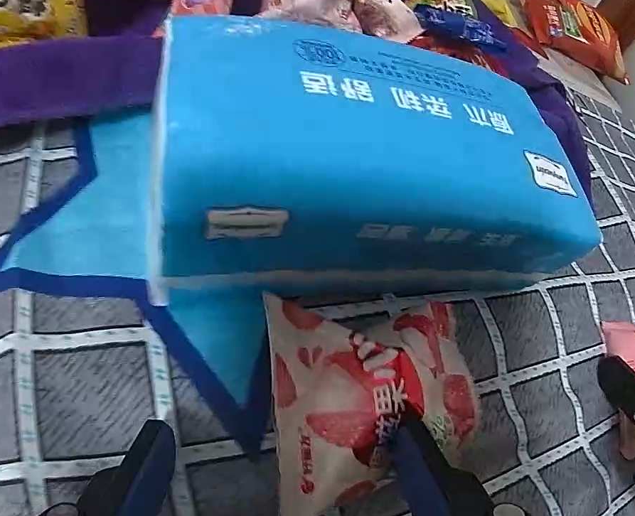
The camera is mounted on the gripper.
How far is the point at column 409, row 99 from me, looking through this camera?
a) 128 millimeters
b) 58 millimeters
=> a
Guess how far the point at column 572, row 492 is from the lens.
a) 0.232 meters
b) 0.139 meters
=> b
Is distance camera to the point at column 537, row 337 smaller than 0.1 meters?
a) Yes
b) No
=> b
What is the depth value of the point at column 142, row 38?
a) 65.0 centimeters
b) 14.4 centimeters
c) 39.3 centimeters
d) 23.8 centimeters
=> b
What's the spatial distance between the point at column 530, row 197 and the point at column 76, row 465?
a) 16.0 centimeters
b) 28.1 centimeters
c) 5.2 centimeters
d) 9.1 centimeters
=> a
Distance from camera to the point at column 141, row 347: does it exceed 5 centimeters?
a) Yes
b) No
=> a
